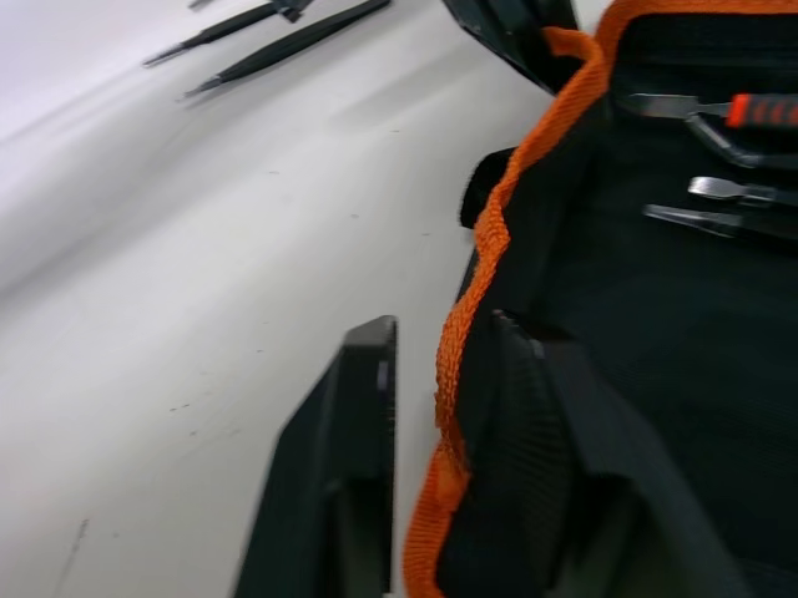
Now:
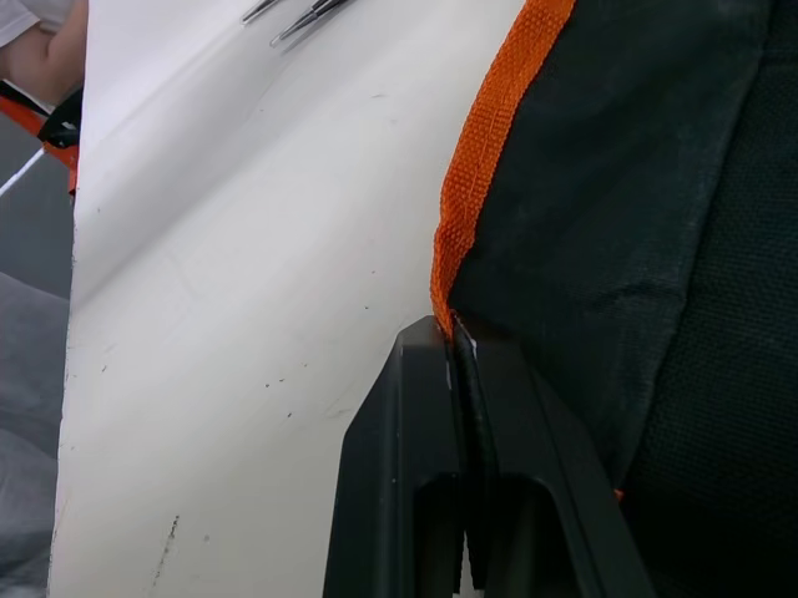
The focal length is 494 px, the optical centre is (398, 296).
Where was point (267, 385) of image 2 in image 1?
[172, 410]
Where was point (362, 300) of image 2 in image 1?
[256, 346]
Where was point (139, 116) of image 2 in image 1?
[21, 133]
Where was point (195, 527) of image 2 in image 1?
[104, 526]
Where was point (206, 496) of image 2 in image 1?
[114, 501]
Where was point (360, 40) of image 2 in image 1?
[261, 118]
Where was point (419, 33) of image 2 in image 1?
[311, 126]
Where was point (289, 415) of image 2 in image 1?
[192, 434]
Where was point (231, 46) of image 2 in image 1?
[131, 87]
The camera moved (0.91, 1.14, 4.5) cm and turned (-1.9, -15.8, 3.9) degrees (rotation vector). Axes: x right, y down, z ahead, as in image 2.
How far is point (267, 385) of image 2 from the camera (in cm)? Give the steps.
Match in image 1: (172, 410)
Lens distortion: small
Corrected for the turn = (172, 410) rotated by (1.9, 15.8, -3.9) degrees = (329, 394)
Disparity in x = 329 - 267 = 62 px
Pixels from centre = 329 - 398 = -69 px
Depth = (focal length * move right - pixels from centre * move ahead) / disparity = (494 * 0.91 - (-69) * 4.5) / 62 = (449.54 - (-310.5)) / 62 = 760.04 / 62 = 12.3 cm
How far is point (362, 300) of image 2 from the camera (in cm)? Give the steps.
Match in image 1: (256, 346)
Lens distortion: small
Corrected for the turn = (256, 346) rotated by (1.9, 15.8, -3.9) degrees = (399, 332)
Disparity in x = 399 - 362 = 37 px
Pixels from centre = 399 - 398 = 1 px
Depth = (focal length * move right - pixels from centre * move ahead) / disparity = (494 * 0.91 - 1 * 4.5) / 37 = (449.54 - 4.5) / 37 = 445.04 / 37 = 12.0 cm
